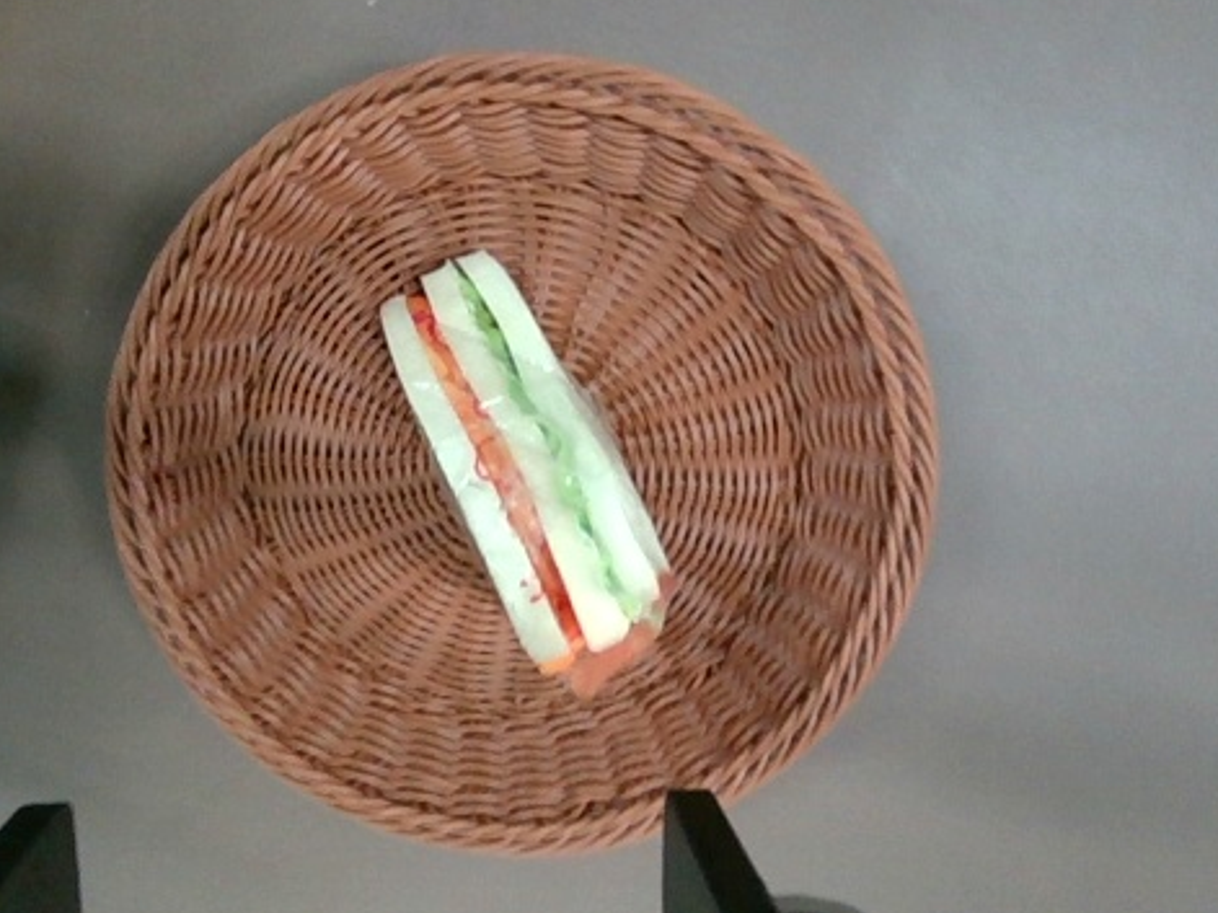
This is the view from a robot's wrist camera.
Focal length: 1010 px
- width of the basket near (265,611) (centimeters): 29.2
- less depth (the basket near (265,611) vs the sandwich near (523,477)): sandwich
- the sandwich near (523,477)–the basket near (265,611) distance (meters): 0.151
